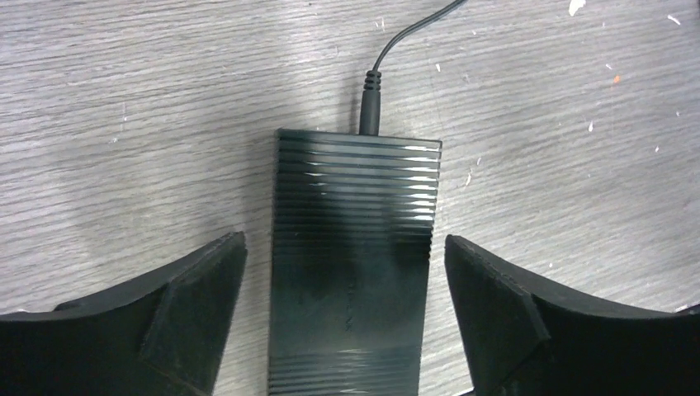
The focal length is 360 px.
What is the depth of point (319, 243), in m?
0.133
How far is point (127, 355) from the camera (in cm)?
7.2
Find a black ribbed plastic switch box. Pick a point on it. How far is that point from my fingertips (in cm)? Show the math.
Where the fingertips would meet: at (343, 243), depth ~ 14.9 cm
Black ribbed plastic switch box: at (356, 186), depth ~ 13.2 cm
Forward = object depth - fingertip depth = 13.2 - 14.9 = -1.7 cm
Right of the fingertips ~ 0.5 cm
Down from the fingertips ~ -2.3 cm
Total distance = sqrt(forward**2 + right**2 + down**2) = sqrt((-1.7)**2 + 0.5**2 + (-2.3)**2) = 2.9 cm
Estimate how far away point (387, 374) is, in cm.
15.0
